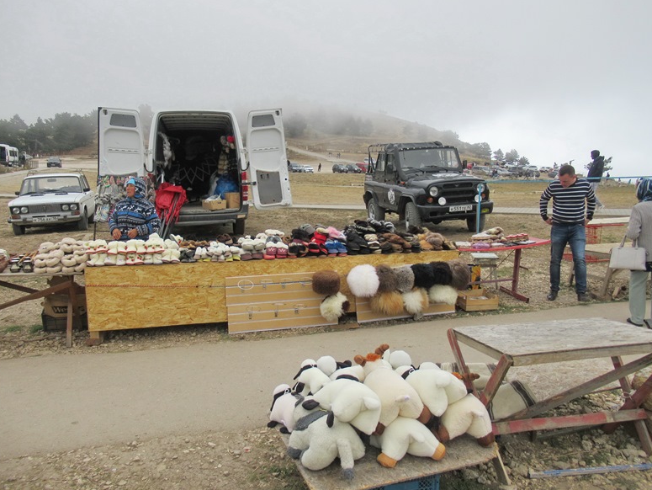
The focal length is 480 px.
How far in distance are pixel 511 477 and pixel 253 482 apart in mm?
1631

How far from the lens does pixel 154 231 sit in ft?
22.6

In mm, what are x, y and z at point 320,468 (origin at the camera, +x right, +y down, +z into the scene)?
(-32, 1182, 2520)

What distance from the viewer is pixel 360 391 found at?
8.49 ft

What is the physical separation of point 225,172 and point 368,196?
507 centimetres

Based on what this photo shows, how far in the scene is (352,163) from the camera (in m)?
70.6

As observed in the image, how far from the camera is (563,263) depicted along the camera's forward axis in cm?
930

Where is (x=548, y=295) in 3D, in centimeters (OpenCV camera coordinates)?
(329, 74, 707)

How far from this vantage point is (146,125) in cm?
1193

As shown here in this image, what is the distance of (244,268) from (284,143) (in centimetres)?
461

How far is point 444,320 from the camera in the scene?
6.15 m

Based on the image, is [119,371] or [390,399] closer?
[390,399]

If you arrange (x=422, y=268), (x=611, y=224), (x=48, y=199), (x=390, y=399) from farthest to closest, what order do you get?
(x=48, y=199)
(x=611, y=224)
(x=422, y=268)
(x=390, y=399)

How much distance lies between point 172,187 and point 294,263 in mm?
4719

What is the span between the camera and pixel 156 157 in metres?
9.54

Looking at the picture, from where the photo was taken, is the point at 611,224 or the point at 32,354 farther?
the point at 611,224

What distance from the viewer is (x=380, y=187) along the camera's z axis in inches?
534

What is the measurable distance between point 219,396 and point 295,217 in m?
11.8

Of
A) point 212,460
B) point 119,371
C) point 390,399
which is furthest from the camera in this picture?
point 119,371

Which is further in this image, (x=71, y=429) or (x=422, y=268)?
(x=422, y=268)

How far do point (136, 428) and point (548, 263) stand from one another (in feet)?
27.4

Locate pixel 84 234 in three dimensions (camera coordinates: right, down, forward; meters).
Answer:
(-6.36, -0.28, 12.49)

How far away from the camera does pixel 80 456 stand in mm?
3282
